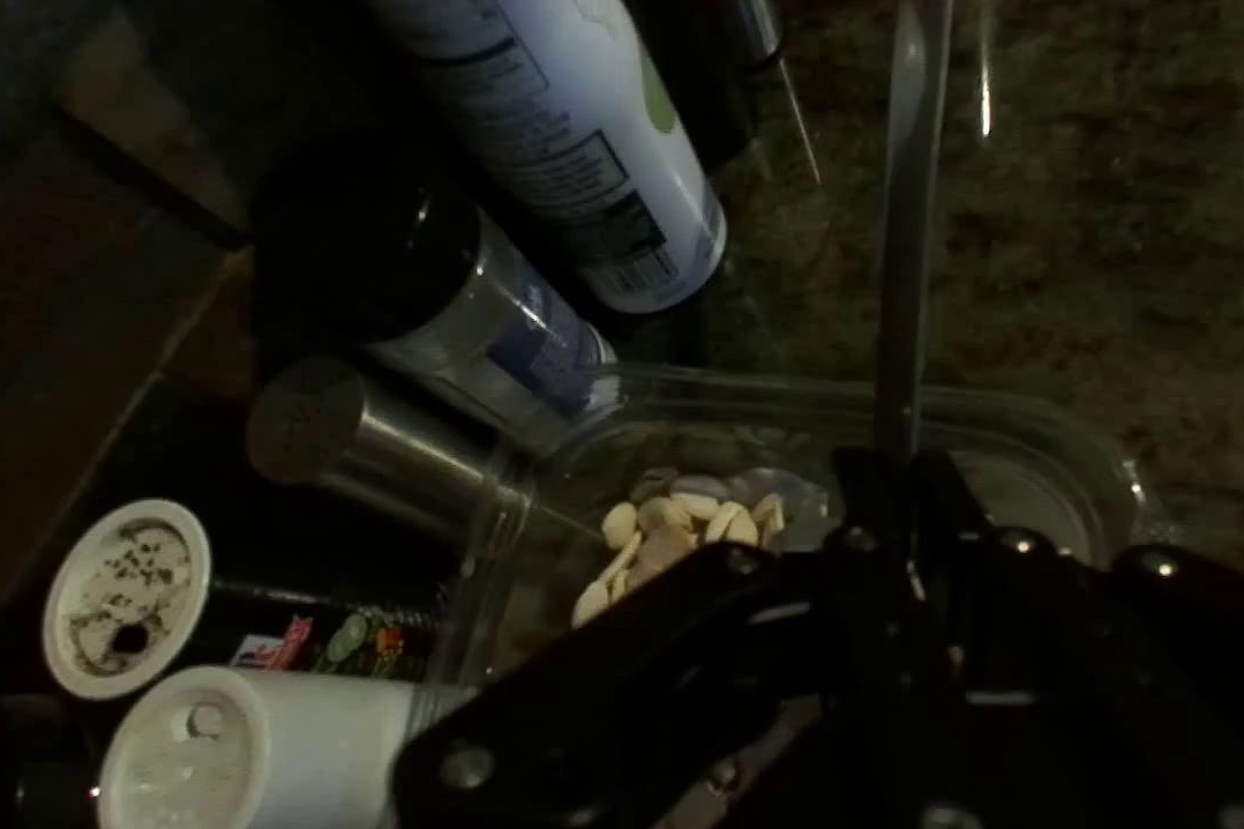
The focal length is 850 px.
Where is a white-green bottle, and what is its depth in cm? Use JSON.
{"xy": [533, 65], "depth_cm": 18.1}
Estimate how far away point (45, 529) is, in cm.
17.9
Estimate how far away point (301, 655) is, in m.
0.194
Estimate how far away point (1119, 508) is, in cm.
21.4
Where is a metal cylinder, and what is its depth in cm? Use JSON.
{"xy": [338, 437], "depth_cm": 19.0}
